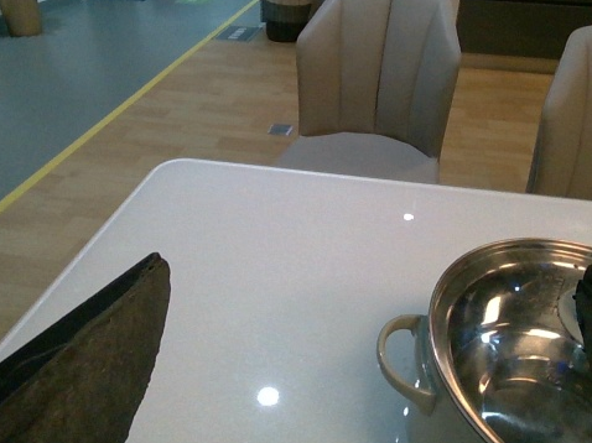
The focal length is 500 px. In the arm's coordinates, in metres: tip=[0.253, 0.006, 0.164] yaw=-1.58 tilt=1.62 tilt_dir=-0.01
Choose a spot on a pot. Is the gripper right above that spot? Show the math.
Pot: at (441, 426)
Spot straight below the gripper: below the image
Gap right in the image ≈ 0.076 m
Gap up in the image ≈ 0.136 m
Image right, in the arm's axes = (cos(yaw), sin(yaw)) = (cos(-1.58), sin(-1.58)) = (-0.009, -1.000)
Image up, in the arm's axes = (-sin(yaw), cos(yaw)) = (1.000, -0.009)
Move = gap right × image right + gap up × image up = 0.076 × (-0.009, -1.000) + 0.136 × (1.000, -0.009) = (0.135, -0.077) m
Target = tip + move = (0.253, 0.006) + (0.135, -0.077) = (0.388, -0.071) m
Distance to move = √(0.135² + (-0.077)²) = 0.155 m
Lined up (within 0.02 m)? 0.155 ≥ 0.02, so no
